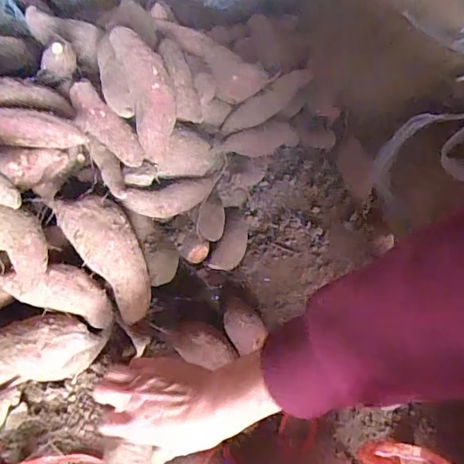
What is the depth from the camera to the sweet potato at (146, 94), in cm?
50.1
